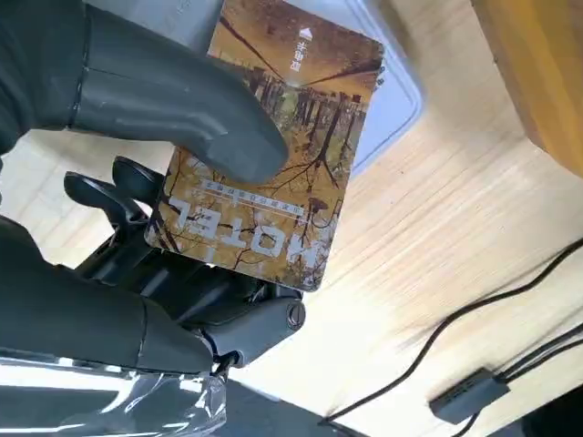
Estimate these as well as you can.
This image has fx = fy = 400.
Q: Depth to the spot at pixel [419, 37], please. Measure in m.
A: 0.182
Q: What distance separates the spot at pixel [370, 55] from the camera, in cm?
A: 13.8
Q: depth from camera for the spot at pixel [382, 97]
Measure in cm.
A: 18.4
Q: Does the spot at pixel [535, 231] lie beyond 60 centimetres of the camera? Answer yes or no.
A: no
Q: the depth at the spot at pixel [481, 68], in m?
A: 0.199
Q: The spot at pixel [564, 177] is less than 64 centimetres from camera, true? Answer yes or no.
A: yes
